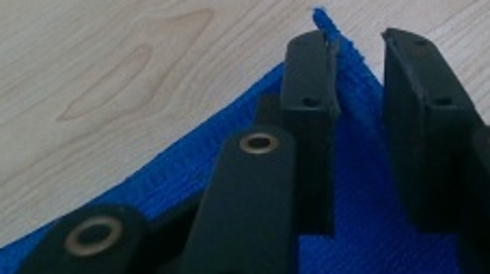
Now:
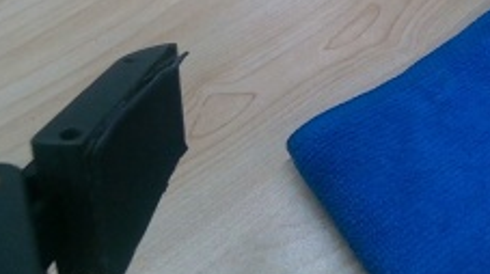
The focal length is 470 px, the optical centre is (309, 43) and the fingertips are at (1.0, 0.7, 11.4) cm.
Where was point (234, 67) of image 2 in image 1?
out of view
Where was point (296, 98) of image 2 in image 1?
[0, 201]
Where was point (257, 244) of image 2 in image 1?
out of view
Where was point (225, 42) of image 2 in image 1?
out of view
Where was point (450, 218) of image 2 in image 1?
out of view
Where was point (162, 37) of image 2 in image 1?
out of view
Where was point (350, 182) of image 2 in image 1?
out of view
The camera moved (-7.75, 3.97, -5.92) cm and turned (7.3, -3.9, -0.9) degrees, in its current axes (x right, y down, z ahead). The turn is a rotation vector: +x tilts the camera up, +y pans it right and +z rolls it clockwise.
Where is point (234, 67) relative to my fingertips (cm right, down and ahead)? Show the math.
Same point in image 1: out of view, so can't triangulate
Depth by eye ≈ 20.3 cm
Right of the camera = (x − centre x) × depth / focal length = (234 − 309) × 20.3 / 470 = -3.2 cm
Down from the camera = (y − centre y) × depth / focal length = (67 − 43) × 20.3 / 470 = 1.0 cm
From the fingertips = (right, down, depth) − fingertips = (-3.2, 1.0, 20.3) − (1.0, 0.7, 11.4) = (-4.2, 0.3, 8.9) cm
Would the fingertips close on that exact spot? no
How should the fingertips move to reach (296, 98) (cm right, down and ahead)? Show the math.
Same point in image 1: (0, 201)
Lens distortion: small
Without the rotation = (0, 201) rotated by (-7.3, 3.9, 0.9) degrees = (27, 258)
Disparity in x = 27 − 296 = -269 px
Pixels from centre = 27 − 309 = -282 px
Depth = (focal length × move right − pixels from centre × move ahead) / disparity = (470 × (-7.75) − (-282) × (-5.92)) / (-269) = (-3642.5 − 1669.44) / (-269) = -5311.94 / (-269) = 19.7 cm
Right of the camera = (x − centre x) × depth / focal length = (296 − 309) × 19.7 / 470 = -0.5 cm
Down from the camera = (y − centre y) × depth / focal length = (98 − 43) × 19.7 / 470 = 2.3 cm
From the fingertips = (right, down, depth) − fingertips = (-0.5, 2.3, 19.7) − (1.0, 0.7, 11.4) = (-1.5, 1.6, 8.3) cm
Would the fingertips close on that exact spot? no
